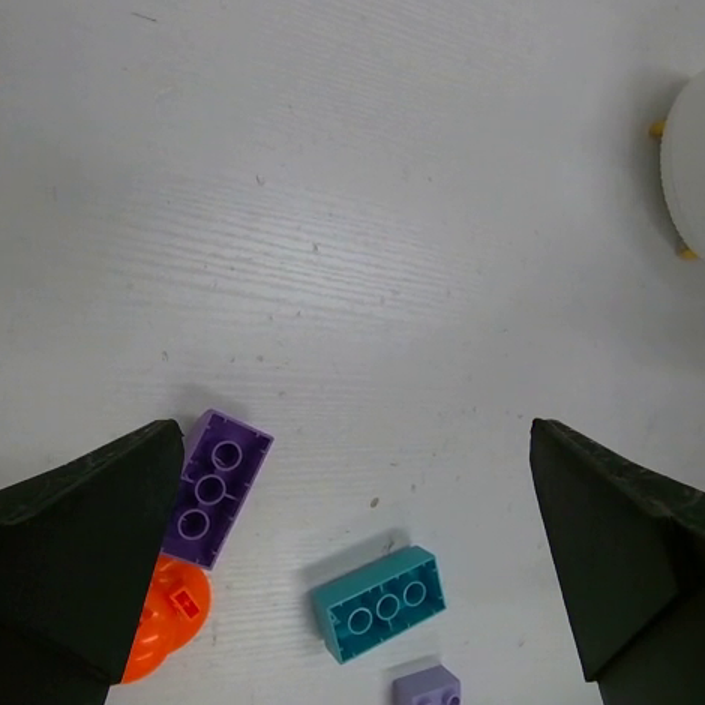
Say whether the long purple brick located at [215, 488] is left of the gripper. True or false?
True
In this wrist-cam shot, is the small purple brick located at [426, 698] on the left or the right side of the fingers?
Right
Looking down the gripper's axis, how far ahead of the tips is the long purple brick located at [215, 488]? [centimeters]
4.0 centimetres
How far away along the pointing direction is the teal brick located at [378, 603] from the gripper fingertips? [centimeters]
1.1 centimetres
Could you tell me how far to the left or right the teal brick located at [378, 603] is from the fingers? [centimeters]
0.8 centimetres to the right
